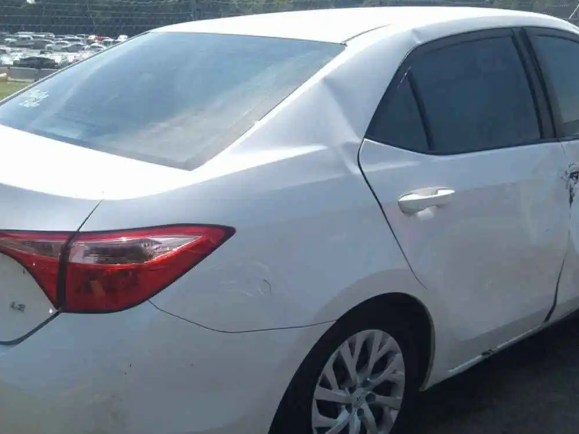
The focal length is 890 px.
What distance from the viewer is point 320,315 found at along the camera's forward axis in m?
2.93

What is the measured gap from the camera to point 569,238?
13.7 ft

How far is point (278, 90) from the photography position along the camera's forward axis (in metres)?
3.26

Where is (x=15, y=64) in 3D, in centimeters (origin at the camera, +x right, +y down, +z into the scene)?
(-629, -348, 2087)

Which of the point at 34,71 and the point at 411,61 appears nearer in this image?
the point at 411,61

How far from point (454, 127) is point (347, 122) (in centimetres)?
62

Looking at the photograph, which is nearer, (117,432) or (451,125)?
(117,432)

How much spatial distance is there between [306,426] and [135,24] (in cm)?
1026

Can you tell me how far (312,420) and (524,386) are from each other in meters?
1.67

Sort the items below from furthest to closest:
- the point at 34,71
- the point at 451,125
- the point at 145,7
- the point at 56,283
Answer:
the point at 34,71 → the point at 145,7 → the point at 451,125 → the point at 56,283

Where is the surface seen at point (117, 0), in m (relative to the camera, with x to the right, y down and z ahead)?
(-2.35, -2.94, 12.42)

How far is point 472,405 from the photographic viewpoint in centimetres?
413

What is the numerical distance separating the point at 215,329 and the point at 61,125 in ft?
3.84

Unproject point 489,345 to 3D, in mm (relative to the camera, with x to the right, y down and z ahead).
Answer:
(880, 567, 3880)

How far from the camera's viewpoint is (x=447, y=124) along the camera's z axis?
363 centimetres

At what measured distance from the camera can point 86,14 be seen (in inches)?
484

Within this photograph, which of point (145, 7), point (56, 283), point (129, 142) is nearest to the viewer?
point (56, 283)

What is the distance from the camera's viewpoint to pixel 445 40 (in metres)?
3.77

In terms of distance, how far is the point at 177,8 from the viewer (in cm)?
1277

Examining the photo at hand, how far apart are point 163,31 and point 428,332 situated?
6.10 feet

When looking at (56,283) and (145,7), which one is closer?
(56,283)

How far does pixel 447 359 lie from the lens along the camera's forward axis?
3.64 m

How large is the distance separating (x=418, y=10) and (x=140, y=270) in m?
2.10
